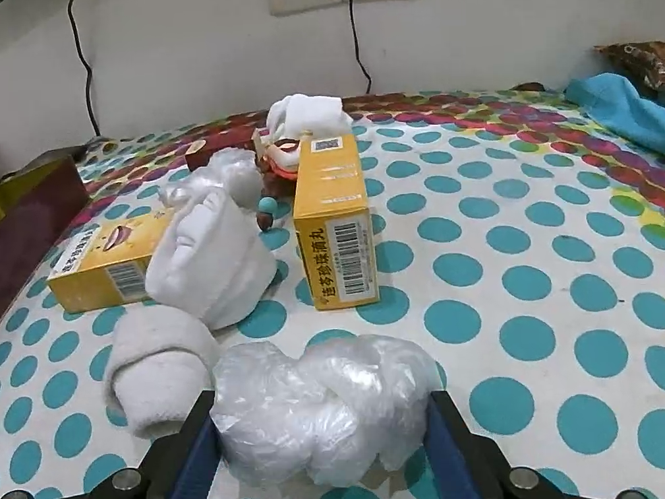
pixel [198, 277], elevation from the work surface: 31 mm.
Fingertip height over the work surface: 16 mm.
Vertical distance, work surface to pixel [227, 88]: 37 mm.
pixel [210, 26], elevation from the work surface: 123 mm.
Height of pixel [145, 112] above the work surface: 35 mm.
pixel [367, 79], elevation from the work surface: 18 mm.
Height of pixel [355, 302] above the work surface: 0 mm.
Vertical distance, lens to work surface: 129 mm.
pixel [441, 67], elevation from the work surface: 27 mm.
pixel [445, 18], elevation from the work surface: 87 mm.
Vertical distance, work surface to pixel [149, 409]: 31 mm.
